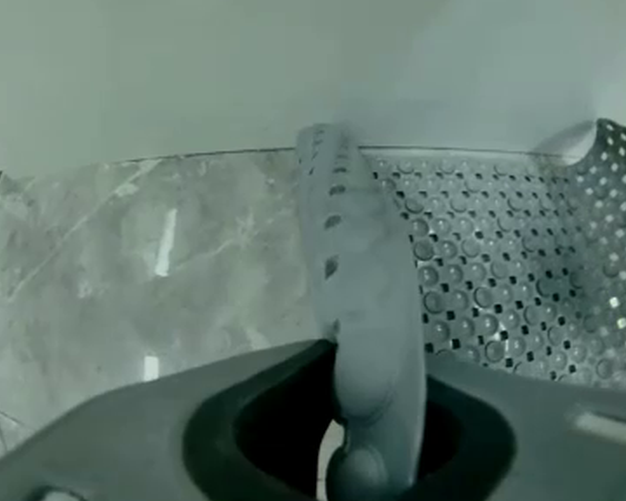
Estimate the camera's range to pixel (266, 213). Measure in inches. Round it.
~11 inches

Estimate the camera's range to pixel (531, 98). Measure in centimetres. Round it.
~23 centimetres

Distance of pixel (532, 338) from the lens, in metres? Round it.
~0.22 metres

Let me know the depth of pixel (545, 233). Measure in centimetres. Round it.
~25 centimetres

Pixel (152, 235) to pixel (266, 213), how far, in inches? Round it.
~5 inches

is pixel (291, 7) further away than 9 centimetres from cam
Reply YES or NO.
YES

